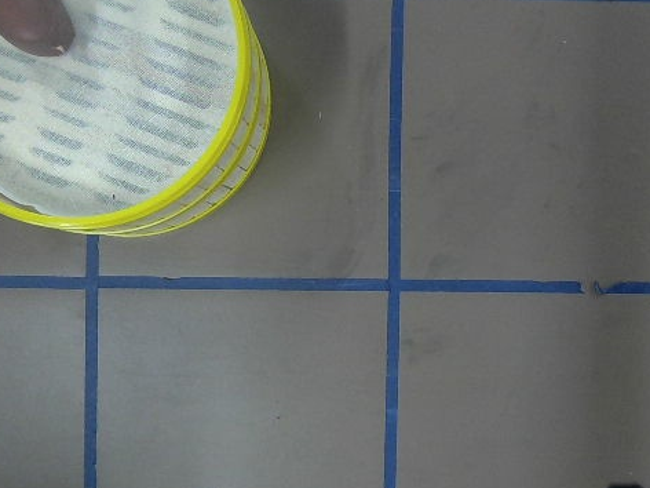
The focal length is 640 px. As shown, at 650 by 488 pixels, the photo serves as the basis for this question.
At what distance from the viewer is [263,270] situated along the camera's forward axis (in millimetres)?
521

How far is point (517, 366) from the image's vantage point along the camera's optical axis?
512 mm

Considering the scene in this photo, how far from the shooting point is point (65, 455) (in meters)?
0.527

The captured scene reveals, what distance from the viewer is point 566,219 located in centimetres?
51.1

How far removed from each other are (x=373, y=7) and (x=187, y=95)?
0.589 feet

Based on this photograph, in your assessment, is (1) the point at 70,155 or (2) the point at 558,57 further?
(2) the point at 558,57

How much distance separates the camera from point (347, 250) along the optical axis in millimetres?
518

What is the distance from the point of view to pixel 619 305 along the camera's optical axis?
509 millimetres

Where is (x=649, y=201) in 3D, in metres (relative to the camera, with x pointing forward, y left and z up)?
(0.507, -0.266, 0.035)

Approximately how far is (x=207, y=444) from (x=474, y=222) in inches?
11.17

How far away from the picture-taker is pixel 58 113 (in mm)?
439

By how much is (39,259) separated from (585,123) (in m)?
0.457

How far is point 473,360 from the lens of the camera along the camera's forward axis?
1.686 feet

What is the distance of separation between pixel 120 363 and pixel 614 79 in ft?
1.522

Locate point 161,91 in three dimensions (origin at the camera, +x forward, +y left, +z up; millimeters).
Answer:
(437, 109, 102)

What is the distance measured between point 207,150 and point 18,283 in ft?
0.778

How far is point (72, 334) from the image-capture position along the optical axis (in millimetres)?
527

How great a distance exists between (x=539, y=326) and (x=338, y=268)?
172mm

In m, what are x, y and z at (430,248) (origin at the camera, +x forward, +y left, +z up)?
(0.516, -0.086, -0.004)

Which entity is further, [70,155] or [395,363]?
[395,363]
